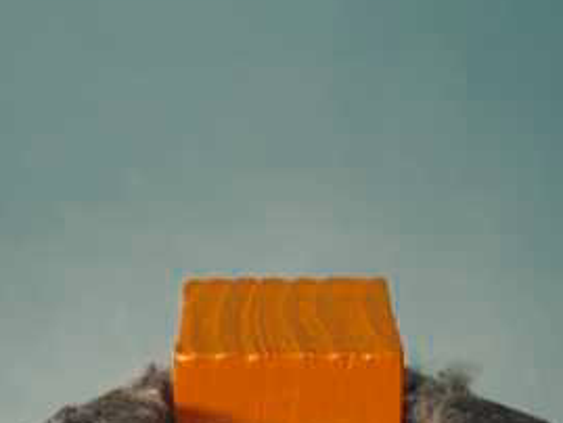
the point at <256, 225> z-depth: 39.6 centimetres
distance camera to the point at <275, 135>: 38.7 centimetres
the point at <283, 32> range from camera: 37.7 centimetres
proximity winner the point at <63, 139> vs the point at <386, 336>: The point at <386, 336>
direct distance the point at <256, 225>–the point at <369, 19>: 6.7 centimetres
